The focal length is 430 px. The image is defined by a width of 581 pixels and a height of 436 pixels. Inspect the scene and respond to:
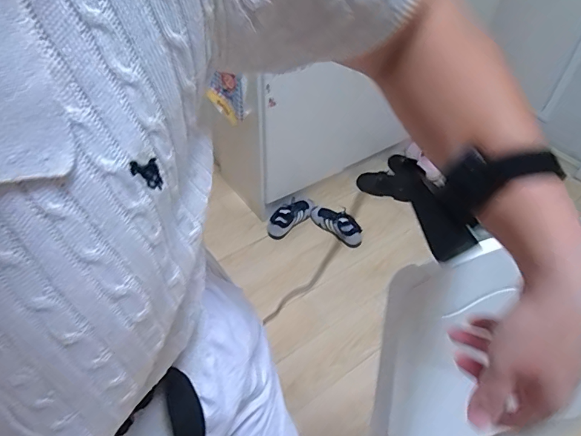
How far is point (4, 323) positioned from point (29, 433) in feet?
0.190

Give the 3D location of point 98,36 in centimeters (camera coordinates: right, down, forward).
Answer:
(-6.7, -6.3, 14.9)

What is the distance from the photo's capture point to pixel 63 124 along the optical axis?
0.149 meters

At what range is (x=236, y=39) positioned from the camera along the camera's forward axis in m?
0.211

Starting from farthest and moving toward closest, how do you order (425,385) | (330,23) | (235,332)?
(425,385)
(235,332)
(330,23)

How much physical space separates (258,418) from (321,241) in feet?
3.621

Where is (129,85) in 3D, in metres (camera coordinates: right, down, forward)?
(-0.060, -0.050, 0.159)

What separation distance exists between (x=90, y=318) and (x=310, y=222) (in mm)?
1454

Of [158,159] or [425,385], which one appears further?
[425,385]

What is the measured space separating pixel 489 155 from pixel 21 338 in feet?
0.878

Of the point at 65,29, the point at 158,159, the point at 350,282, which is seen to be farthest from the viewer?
the point at 350,282

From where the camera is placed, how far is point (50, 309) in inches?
6.44

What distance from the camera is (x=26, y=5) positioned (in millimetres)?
134

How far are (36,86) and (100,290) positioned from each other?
0.260 ft

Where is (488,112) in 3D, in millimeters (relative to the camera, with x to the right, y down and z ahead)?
(128, -68, 274)

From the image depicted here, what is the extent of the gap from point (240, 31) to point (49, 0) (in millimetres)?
90

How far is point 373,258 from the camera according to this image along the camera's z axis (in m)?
1.565

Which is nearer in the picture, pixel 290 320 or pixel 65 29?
pixel 65 29

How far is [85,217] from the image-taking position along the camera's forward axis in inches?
6.37

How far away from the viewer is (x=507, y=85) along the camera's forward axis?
274 millimetres

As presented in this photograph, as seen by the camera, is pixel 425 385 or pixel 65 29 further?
pixel 425 385

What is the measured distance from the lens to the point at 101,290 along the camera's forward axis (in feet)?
0.566

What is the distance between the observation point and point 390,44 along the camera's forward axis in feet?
0.917
